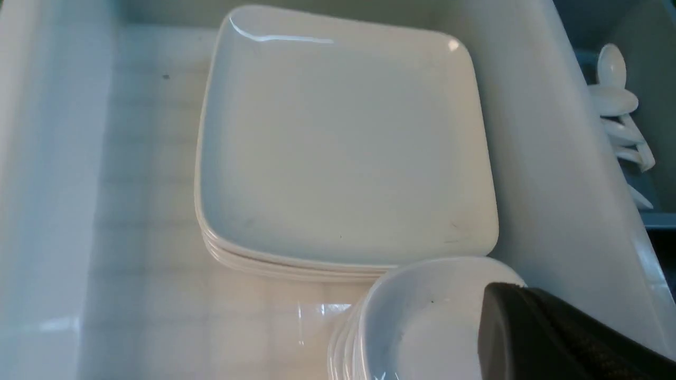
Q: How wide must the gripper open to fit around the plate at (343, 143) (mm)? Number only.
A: 243
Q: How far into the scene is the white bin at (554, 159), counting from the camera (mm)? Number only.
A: 370
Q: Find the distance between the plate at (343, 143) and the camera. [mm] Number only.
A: 398
